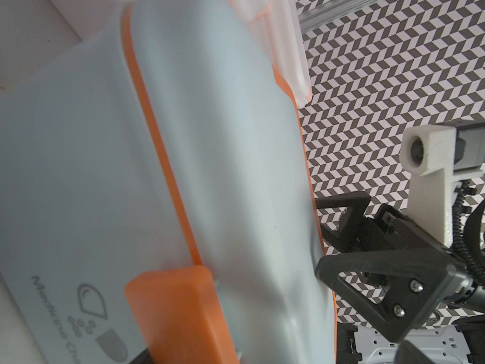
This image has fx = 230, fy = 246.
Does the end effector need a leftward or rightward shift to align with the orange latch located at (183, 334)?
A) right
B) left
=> B
